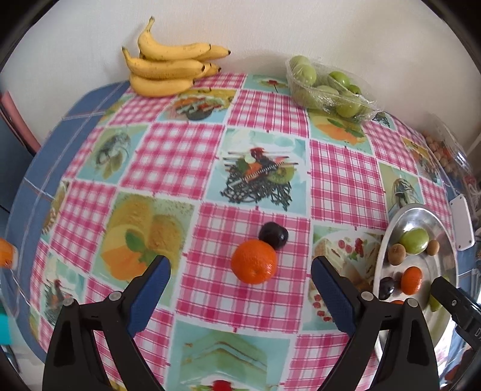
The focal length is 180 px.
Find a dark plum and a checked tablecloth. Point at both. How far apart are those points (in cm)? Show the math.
Dark plum: pixel (274, 235), depth ~ 16.4 cm
Checked tablecloth: pixel (177, 156), depth ~ 23.1 cm
Offset in the image plane ~ 14.7 cm
Depth offset = 23.1 - 16.4 = 6.7 cm
Total distance = sqrt(offset in the image plane**2 + depth offset**2) = sqrt(14.7**2 + 6.7**2) = 16.2 cm
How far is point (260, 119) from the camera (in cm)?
25.8
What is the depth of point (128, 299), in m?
0.065
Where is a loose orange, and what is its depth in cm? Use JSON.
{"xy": [254, 262], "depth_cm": 14.5}
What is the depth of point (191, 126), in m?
0.254
